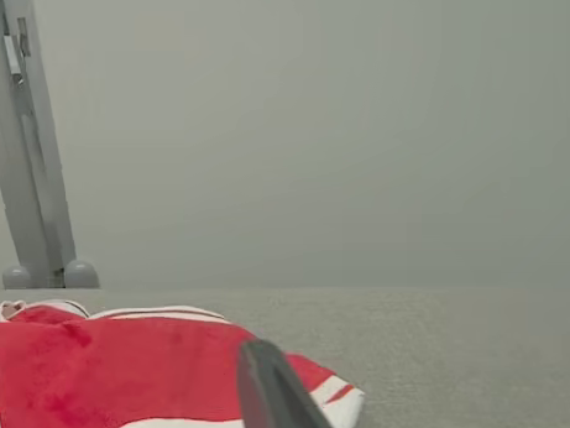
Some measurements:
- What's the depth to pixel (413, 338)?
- ~336 mm.
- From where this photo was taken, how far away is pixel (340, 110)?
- ~603 mm.
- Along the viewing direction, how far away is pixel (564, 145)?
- ~622 mm.
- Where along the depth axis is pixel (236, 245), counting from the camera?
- ~654 mm.
